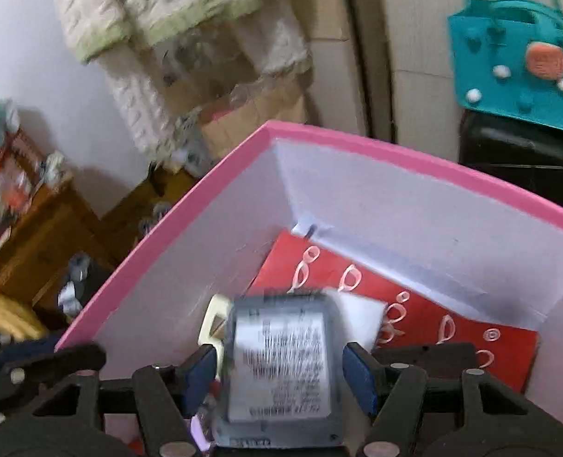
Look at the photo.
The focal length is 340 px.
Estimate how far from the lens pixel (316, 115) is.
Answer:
122.4 centimeters
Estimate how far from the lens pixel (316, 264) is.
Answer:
24.4 centimeters
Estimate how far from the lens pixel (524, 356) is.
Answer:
15.5 centimeters
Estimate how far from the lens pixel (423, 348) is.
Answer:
17.2 centimeters
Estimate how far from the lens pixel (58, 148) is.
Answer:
111.6 centimeters
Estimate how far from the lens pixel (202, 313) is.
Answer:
22.0 centimeters
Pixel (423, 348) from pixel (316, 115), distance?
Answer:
115.9 centimeters
